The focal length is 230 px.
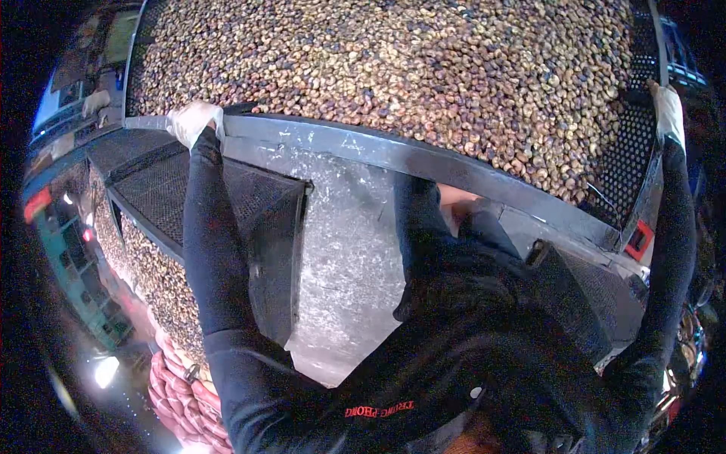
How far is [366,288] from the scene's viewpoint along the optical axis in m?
1.718

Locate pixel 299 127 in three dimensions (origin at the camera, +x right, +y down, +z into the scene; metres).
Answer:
(-0.115, -0.136, 0.307)

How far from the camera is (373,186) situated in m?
1.315

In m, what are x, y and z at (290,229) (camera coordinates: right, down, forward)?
(-0.488, 0.045, 1.234)

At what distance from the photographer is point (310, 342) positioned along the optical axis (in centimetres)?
230.2

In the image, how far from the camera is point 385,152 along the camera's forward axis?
299 mm

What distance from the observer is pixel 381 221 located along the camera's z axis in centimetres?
143.6

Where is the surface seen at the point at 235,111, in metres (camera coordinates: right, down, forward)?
(-0.450, -0.347, 0.572)

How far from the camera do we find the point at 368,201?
54.37 inches

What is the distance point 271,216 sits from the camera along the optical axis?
102.8cm

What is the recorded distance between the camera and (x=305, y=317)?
2024mm

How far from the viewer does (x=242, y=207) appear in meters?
0.894
